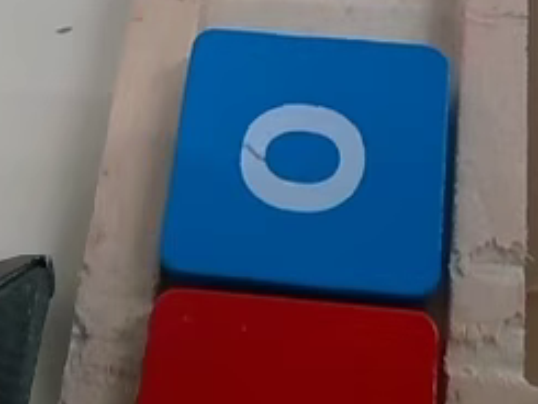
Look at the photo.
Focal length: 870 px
What width must the gripper clear to close on the blue block?

Around 1.2 inches

